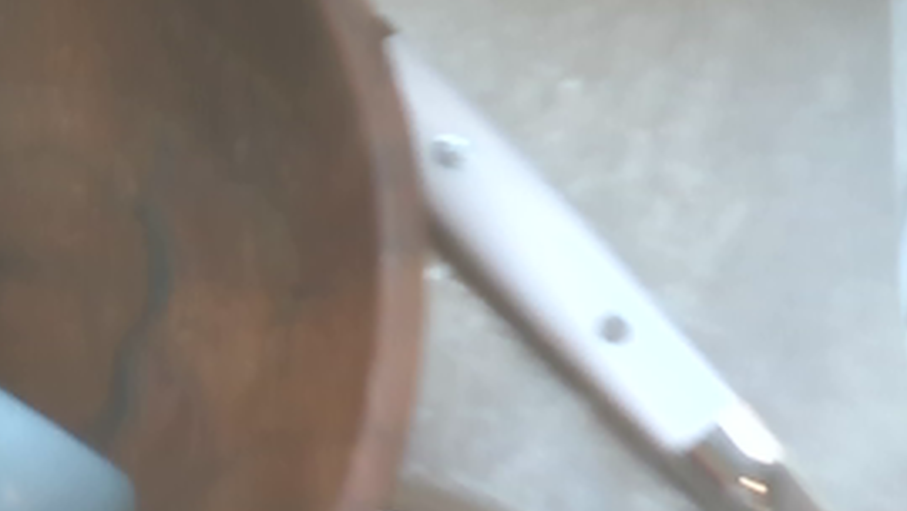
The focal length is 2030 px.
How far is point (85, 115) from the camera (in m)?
0.292
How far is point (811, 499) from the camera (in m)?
0.305
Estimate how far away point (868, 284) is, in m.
0.313
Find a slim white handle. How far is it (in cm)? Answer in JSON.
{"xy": [539, 257], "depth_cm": 30.3}
